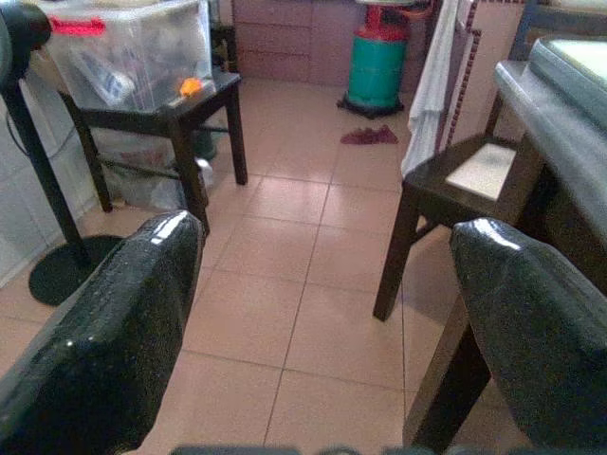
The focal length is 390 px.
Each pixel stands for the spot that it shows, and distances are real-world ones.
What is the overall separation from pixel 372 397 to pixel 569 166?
774 mm

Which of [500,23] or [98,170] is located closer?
[500,23]

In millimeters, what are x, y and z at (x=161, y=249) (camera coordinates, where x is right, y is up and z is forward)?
(-28, -5, 76)

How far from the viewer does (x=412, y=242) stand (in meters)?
0.91

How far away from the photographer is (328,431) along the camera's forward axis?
827 mm

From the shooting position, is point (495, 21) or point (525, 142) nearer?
point (525, 142)

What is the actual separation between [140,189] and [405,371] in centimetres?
106.3

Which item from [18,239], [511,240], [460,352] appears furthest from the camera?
[18,239]

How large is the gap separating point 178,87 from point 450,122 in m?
0.83

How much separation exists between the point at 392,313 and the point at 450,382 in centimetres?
53.1

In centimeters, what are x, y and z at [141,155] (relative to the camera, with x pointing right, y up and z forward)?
(-53.7, 22.1, 129.0)

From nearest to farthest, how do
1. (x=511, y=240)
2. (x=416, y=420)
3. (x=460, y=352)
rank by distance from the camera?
(x=511, y=240) < (x=460, y=352) < (x=416, y=420)

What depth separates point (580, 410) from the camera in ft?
0.20

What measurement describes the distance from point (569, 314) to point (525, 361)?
0.051ft

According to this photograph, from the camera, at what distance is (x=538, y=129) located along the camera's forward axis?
297 millimetres

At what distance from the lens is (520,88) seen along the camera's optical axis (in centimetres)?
34.2

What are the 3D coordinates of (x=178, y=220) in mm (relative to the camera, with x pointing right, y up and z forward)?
(-29, 0, 92)

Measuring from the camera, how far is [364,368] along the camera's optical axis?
37.07 inches

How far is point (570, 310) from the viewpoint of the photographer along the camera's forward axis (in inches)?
2.49

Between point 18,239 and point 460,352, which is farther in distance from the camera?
point 18,239

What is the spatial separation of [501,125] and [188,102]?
867 mm

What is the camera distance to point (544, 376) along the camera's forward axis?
0.222 ft

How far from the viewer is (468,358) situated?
502mm
